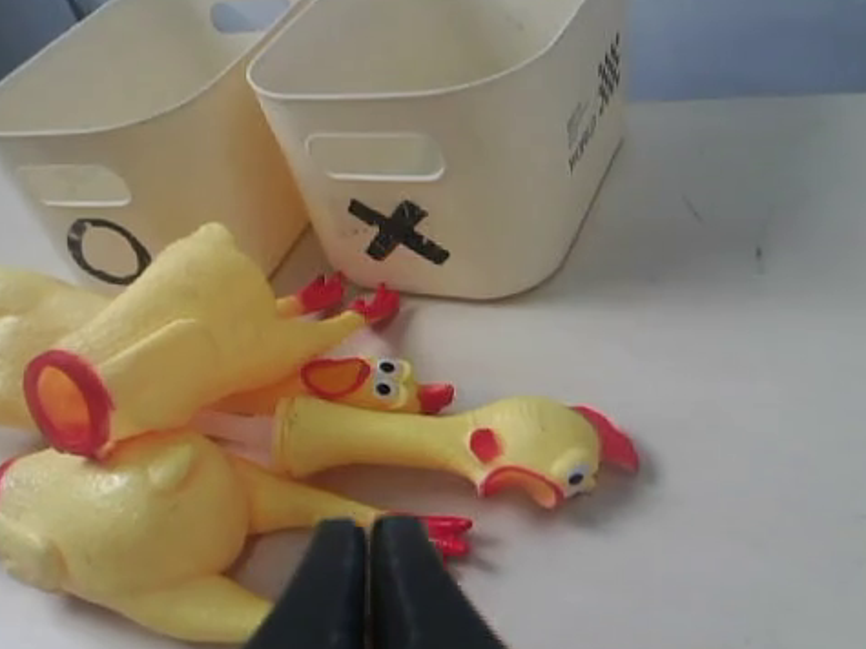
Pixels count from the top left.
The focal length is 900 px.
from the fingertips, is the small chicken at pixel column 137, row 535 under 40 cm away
yes
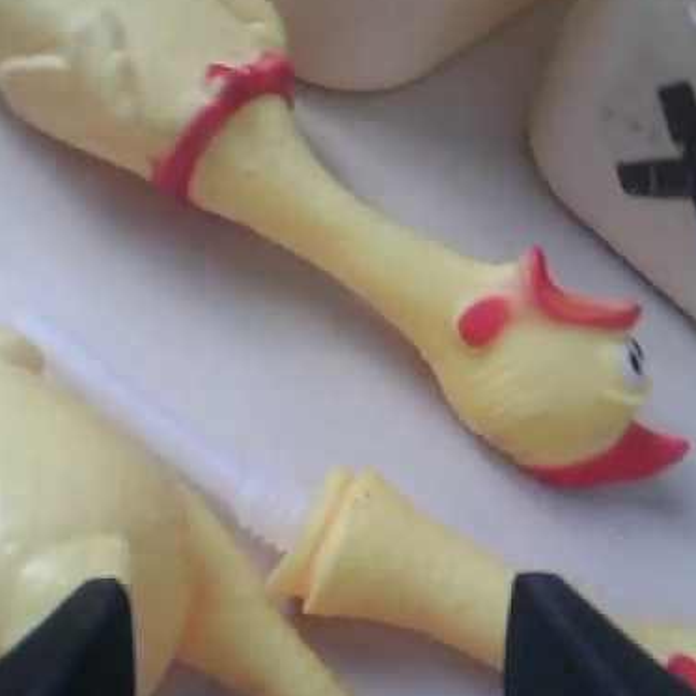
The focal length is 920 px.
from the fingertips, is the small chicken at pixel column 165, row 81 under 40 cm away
yes
